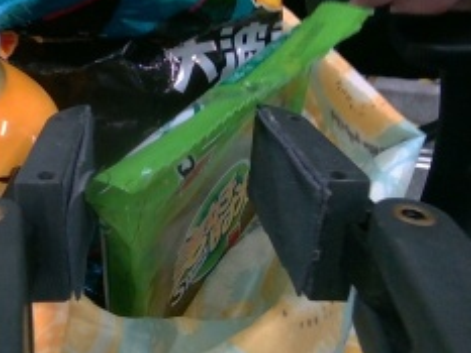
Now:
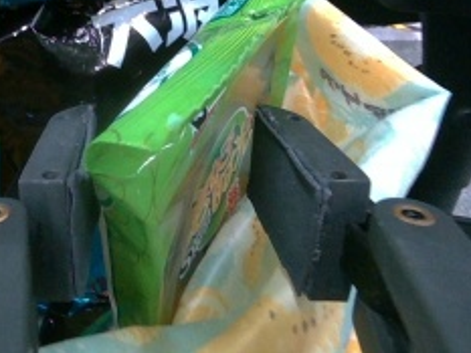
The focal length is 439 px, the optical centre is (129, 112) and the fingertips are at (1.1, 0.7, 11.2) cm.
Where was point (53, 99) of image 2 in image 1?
[122, 112]
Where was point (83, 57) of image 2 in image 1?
[157, 81]
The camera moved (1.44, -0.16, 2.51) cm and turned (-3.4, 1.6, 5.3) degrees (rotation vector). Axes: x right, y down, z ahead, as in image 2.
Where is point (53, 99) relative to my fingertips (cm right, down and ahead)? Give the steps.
Same point in image 1: (122, 112)
Lens distortion: small
With the camera's turn undone = (122, 112) rotated by (3.4, -1.6, -5.3) degrees = (109, 87)
Parallax in x = 109 - 53 = 56 px
Pixels from centre = 109 - 129 = -20 px
Depth = (focal length * move right - pixels from centre * move ahead) / parallax = (439 * 1.44 - (-20) * 2.51) / 56 = (632.16 - (-50.2)) / 56 = 682.36 / 56 = 12.2 cm
Right of the camera = (x - centre x) * depth / focal length = (53 - 129) * 12.2 / 439 = -2.1 cm
Down from the camera = (y - centre y) * depth / focal length = (99 - 112) * 12.2 / 439 = -0.4 cm
Offset = (right, down, depth) - fingertips = (-2.1, -0.4, 12.2) - (1.1, 0.7, 11.2) = (-3.2, -1.1, 1.0) cm
Would the fingertips close on that exact spot? maybe
